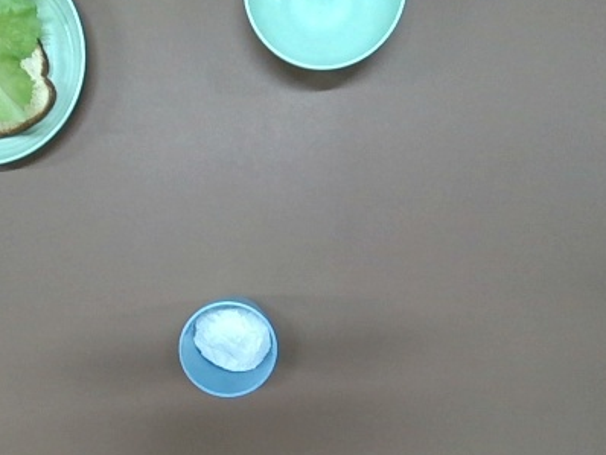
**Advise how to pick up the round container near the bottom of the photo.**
Grip it gently by the rim or sides and keep it upright so that what's inside doesn't fall out.

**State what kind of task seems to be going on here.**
Probably preparing or tidying up a meal

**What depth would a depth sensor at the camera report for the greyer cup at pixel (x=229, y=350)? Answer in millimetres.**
538 mm

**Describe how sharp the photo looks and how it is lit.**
Slightly soft, with even, dim lighting

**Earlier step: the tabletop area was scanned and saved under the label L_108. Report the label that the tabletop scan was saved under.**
L_108

